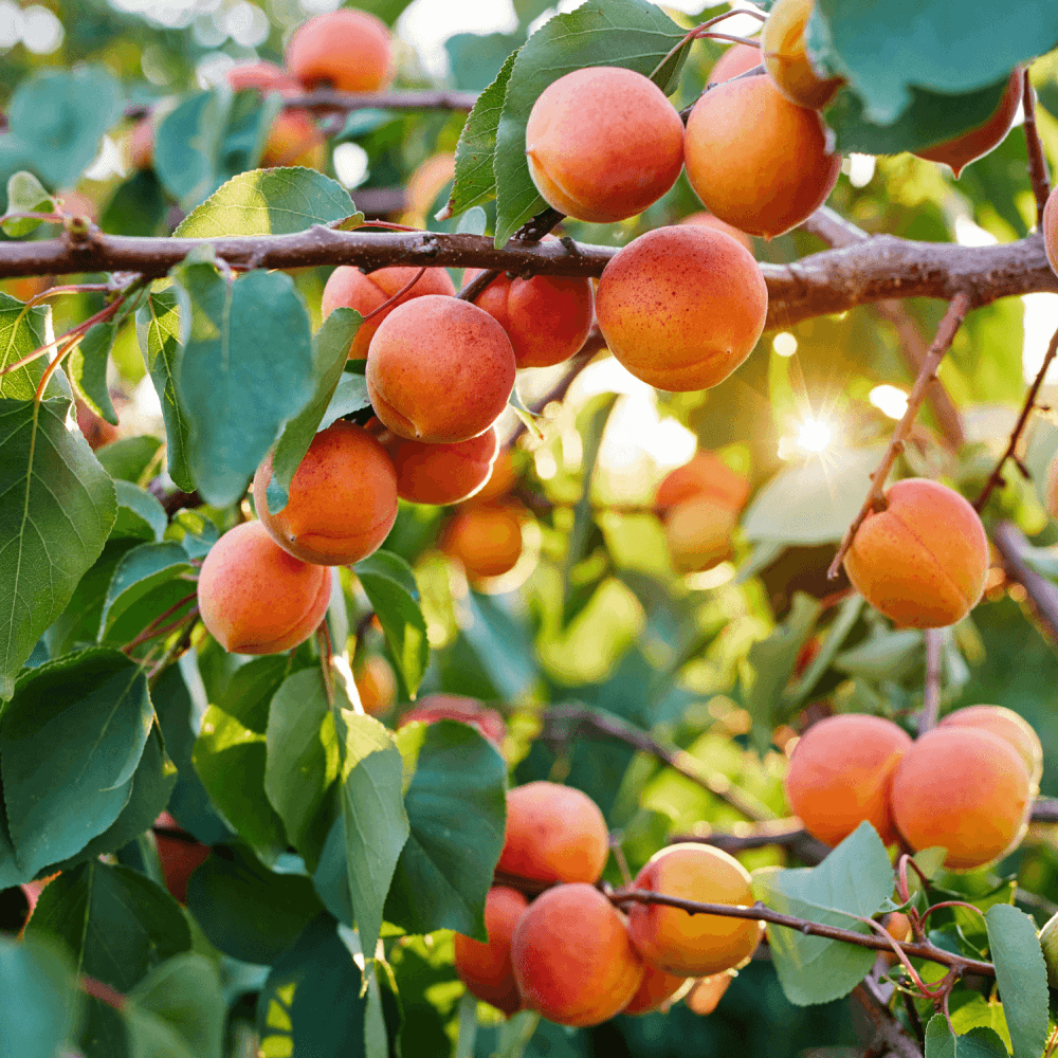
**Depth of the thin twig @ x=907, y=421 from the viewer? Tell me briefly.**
Estimated at 45.5 centimeters.

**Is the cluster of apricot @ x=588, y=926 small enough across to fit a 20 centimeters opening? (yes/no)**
Yes.

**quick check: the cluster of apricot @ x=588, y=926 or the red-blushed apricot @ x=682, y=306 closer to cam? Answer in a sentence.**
The red-blushed apricot is the nearer one.

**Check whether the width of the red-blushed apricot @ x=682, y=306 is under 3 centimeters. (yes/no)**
No.

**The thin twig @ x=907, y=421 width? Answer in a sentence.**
My estimate is 0.4 centimeters.

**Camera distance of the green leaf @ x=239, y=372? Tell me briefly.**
35.0 centimeters from the camera.

